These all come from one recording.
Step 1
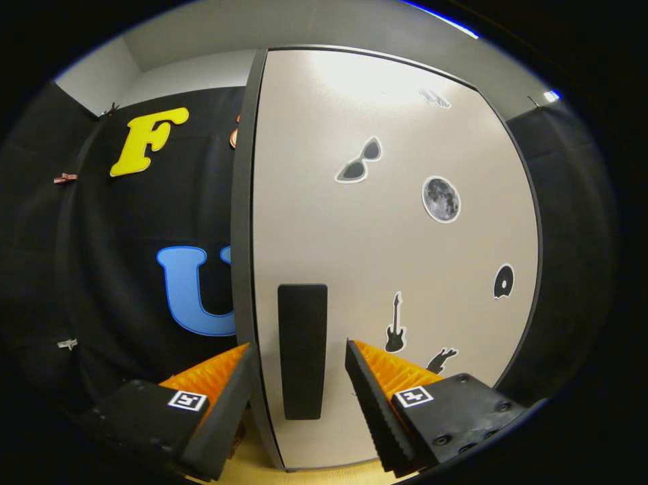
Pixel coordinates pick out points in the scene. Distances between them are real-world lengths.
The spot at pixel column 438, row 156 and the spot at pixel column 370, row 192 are 0.088 metres apart.
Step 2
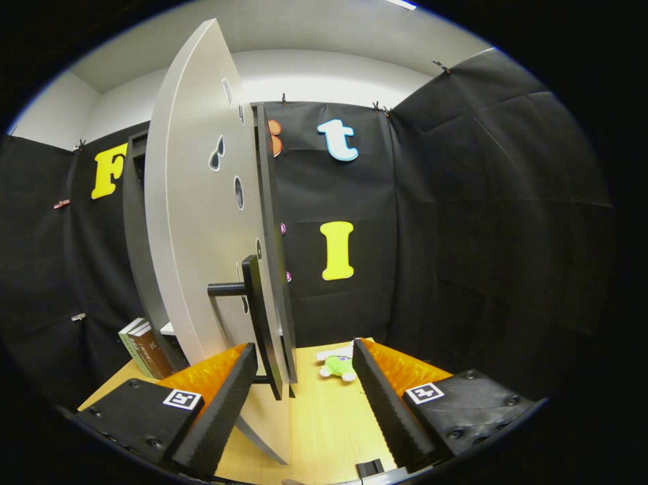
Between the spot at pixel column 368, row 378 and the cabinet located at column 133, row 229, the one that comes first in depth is the spot at pixel column 368, row 378.
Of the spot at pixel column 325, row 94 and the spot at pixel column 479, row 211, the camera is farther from the spot at pixel column 325, row 94.
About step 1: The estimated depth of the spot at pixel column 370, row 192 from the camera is 0.162 metres.
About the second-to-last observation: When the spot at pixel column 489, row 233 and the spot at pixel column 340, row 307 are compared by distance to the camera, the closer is the spot at pixel column 340, row 307.
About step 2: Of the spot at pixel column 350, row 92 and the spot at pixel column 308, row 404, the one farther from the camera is the spot at pixel column 350, row 92.
